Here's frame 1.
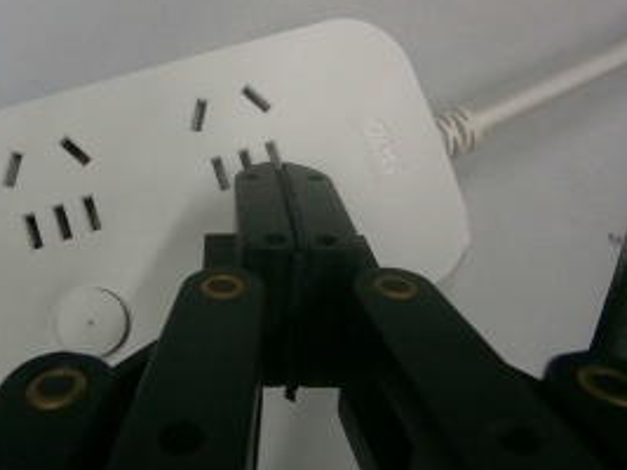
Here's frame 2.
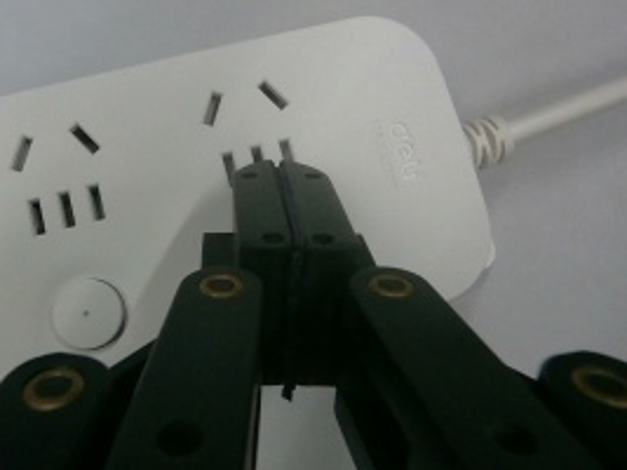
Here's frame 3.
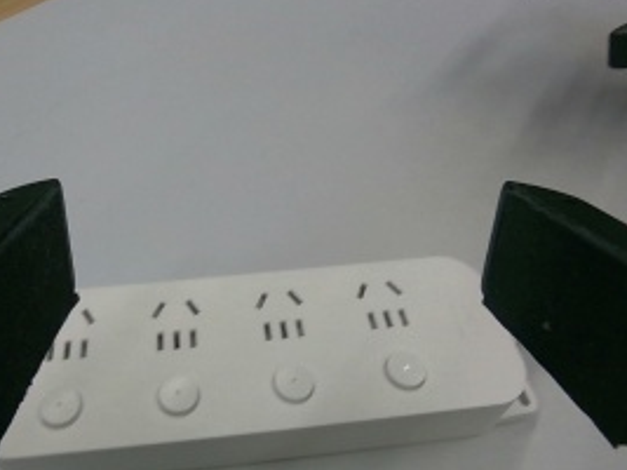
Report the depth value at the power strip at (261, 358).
0.19 m
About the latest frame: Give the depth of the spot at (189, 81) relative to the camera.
0.37 m
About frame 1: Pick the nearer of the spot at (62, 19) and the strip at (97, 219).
The strip at (97, 219)
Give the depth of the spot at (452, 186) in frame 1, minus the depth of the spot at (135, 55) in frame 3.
-0.26 m
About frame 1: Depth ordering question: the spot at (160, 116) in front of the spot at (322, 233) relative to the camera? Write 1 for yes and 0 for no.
0
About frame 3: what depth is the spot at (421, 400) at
0.19 m
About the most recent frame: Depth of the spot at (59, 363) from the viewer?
0.18 m
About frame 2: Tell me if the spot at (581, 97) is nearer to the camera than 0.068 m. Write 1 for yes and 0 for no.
0
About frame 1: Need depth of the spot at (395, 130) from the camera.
0.12 m
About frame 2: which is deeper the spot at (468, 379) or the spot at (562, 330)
The spot at (562, 330)
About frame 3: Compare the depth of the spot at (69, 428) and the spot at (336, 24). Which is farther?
The spot at (336, 24)
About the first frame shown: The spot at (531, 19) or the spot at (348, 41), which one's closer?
The spot at (348, 41)
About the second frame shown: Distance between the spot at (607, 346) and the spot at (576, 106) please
0.07 m
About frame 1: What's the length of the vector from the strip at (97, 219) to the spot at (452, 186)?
0.08 m
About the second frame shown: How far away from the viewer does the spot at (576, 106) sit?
0.14 m
